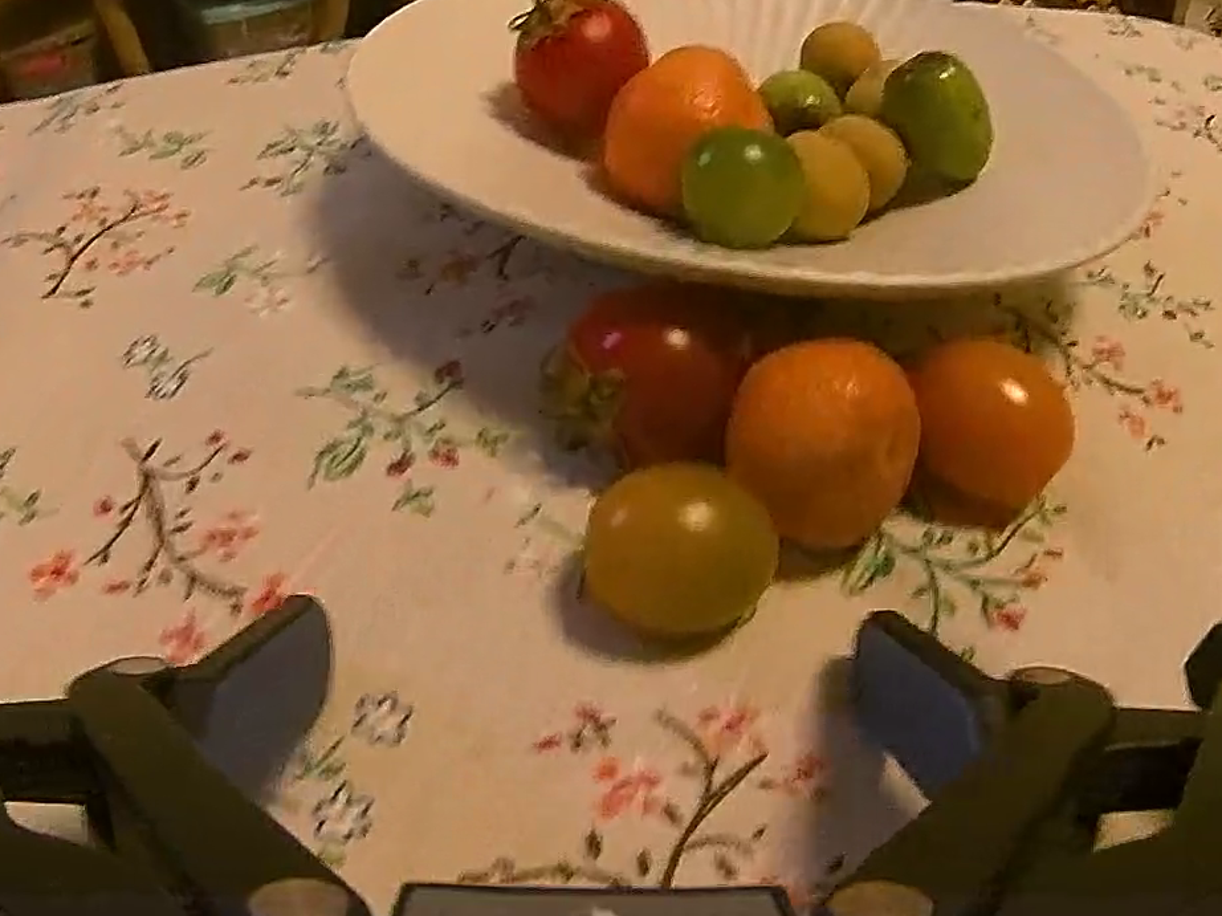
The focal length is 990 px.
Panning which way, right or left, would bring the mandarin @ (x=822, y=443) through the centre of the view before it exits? Right.
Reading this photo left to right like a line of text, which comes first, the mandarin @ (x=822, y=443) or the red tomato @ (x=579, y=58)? The red tomato.
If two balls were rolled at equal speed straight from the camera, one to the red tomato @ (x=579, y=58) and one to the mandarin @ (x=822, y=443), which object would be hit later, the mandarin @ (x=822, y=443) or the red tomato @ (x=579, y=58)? The red tomato.
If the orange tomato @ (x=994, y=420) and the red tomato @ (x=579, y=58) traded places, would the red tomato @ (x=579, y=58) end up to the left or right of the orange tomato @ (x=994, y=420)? Right.
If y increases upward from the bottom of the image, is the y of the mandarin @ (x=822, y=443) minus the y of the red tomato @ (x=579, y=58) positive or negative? Negative.
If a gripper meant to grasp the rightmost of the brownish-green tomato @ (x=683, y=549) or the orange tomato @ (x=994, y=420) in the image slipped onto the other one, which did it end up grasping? The brownish-green tomato.
